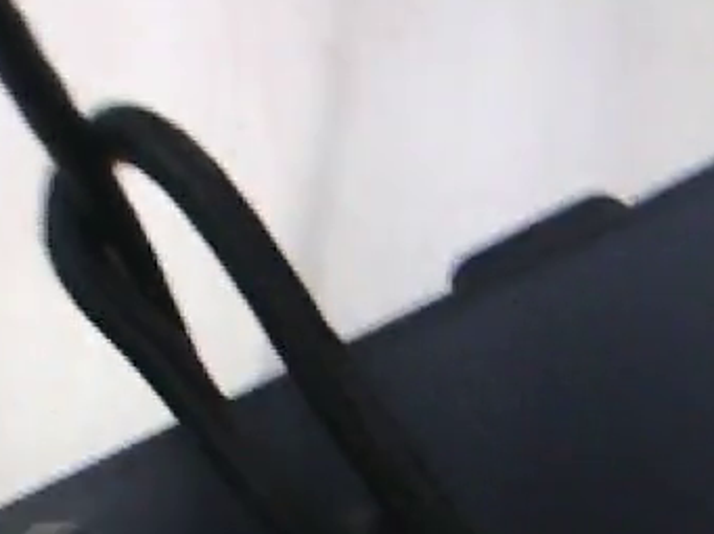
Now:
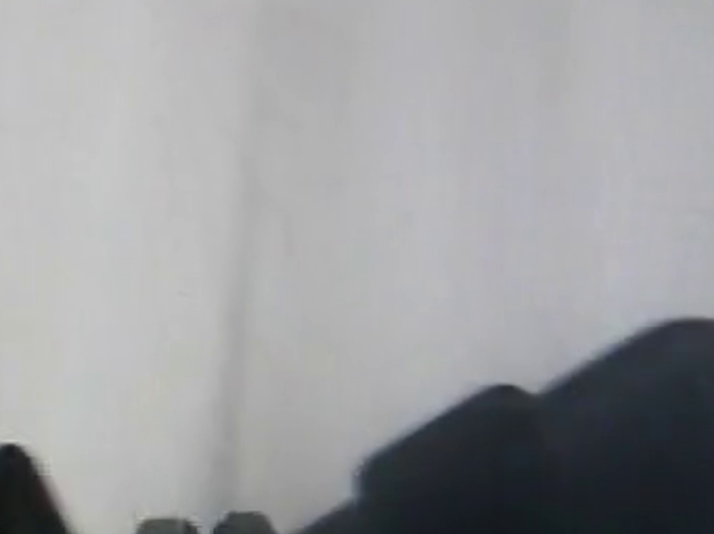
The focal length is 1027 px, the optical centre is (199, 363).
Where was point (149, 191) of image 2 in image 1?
[212, 46]
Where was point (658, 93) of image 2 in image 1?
out of view
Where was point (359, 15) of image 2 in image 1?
out of view
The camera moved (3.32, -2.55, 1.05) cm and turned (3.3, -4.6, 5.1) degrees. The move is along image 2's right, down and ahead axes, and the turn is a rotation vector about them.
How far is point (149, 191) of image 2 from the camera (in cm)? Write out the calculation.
Match in image 1: (212, 46)
Lens distortion: small
Corrected for the turn = (212, 46) rotated by (-3.3, 4.6, -5.1) degrees = (268, 105)
Disparity in x = 268 − 149 = 119 px
Pixels from centre = 268 − 199 = 69 px
Depth = (focal length × move right − pixels from centre × move ahead) / disparity = (1027 × 3.32 − 69 × 1.05) / 119 = (3409.64 − 72.45) / 119 = 3337.19 / 119 = 28.0 cm
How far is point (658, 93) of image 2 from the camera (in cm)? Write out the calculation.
Match in image 1: out of view, so can't triangulate
Estimated depth ≈ 23.4 cm
